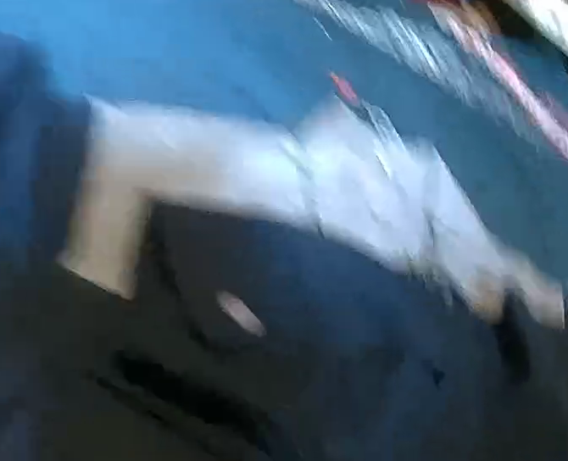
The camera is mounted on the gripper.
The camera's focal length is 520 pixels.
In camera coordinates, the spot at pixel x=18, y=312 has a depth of 0.170 meters.
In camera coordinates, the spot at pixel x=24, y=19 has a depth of 0.307 meters.
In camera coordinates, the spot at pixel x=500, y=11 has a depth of 1.368 meters.
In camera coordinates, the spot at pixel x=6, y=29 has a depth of 0.289 meters.
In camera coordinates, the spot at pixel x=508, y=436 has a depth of 0.249 meters.
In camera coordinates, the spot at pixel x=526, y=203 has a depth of 0.536 meters.
